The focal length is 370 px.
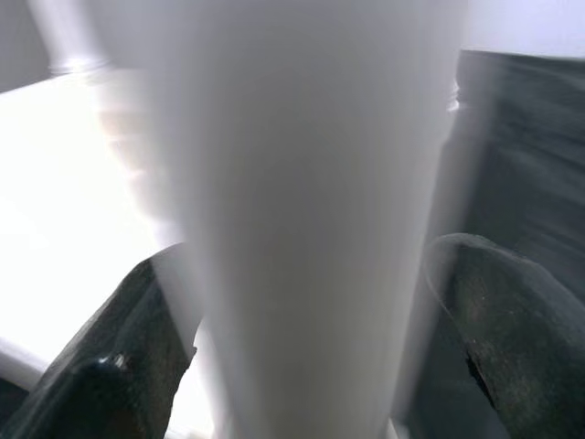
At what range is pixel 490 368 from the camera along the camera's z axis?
75 mm

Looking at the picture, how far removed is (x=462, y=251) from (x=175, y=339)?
6.7 centimetres

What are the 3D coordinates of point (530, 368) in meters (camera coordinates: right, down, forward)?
(0.043, 0.028, 0.067)

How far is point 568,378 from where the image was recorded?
5.4cm

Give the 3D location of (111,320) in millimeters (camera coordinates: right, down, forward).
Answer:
(-33, 19, 66)

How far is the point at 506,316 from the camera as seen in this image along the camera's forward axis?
71 millimetres

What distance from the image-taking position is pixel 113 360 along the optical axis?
59mm

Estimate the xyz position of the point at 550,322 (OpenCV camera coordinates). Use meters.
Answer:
(0.044, 0.019, 0.064)

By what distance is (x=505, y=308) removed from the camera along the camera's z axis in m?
0.071

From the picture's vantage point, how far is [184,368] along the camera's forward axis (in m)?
0.083

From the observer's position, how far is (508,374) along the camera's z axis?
7.1 centimetres

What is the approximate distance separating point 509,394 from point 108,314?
3.04 inches

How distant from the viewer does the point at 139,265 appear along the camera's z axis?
3.19 inches

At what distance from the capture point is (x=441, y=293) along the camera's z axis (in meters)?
0.093
